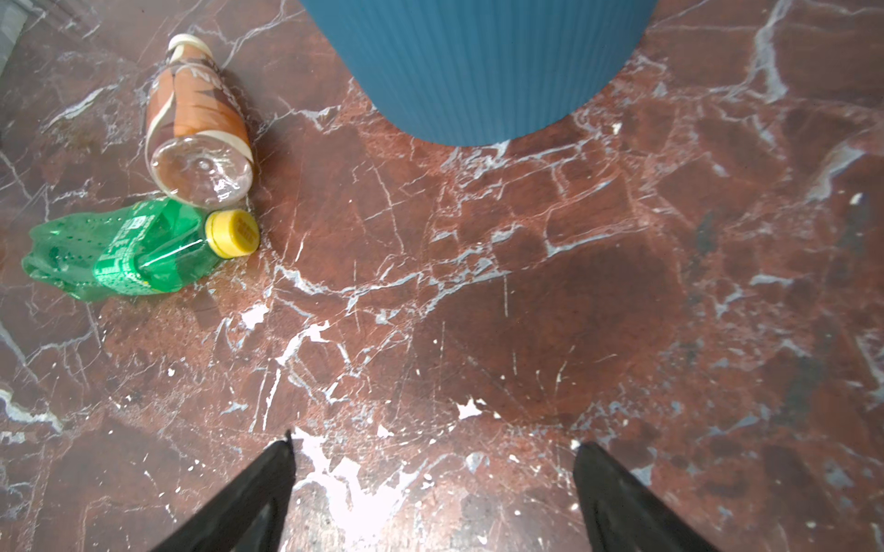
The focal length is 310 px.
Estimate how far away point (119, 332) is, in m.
0.251
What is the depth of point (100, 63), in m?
0.358
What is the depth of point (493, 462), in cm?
15.5
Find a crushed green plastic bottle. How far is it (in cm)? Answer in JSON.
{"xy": [142, 250], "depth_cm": 20.2}
